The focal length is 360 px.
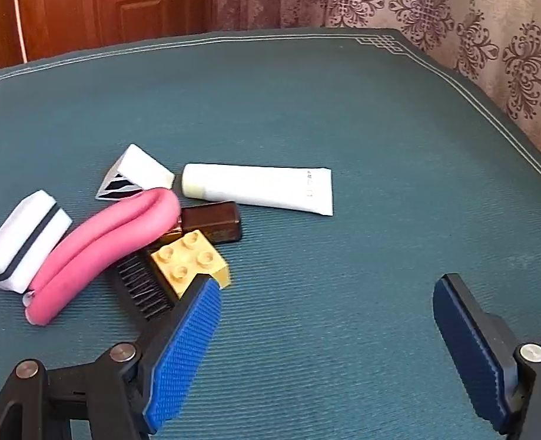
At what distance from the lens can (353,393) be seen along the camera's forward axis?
0.158 metres

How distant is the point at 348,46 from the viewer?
0.474m

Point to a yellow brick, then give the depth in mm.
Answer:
(189, 262), 188 mm

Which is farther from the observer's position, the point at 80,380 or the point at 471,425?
the point at 471,425

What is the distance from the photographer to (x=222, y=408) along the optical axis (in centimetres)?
15.4

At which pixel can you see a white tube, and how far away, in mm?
(260, 189), 235 mm

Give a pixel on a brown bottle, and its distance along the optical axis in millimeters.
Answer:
[212, 220], 212 millimeters

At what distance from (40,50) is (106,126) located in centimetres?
118.3

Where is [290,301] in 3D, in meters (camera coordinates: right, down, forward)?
(0.010, 0.045, 0.195)

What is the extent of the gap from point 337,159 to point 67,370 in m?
0.246

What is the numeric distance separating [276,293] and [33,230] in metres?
0.147

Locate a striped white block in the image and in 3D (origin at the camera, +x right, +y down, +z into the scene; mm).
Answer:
(24, 251), at (-142, 21, 172)

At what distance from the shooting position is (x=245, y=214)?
24.0 cm

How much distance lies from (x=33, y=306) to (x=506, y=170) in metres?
0.376

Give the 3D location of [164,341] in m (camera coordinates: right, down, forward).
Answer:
(-0.027, 0.031, 0.086)

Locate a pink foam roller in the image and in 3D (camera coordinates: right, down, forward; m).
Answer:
[95, 257], at (-0.095, 0.022, 0.180)

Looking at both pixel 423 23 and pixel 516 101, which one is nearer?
pixel 516 101

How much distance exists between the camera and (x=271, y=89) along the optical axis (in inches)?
14.34

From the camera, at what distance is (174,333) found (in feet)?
0.292

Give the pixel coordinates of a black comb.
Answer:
(142,291)

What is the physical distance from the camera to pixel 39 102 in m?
0.358

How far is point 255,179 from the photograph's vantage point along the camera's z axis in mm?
237

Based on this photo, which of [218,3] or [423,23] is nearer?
[423,23]
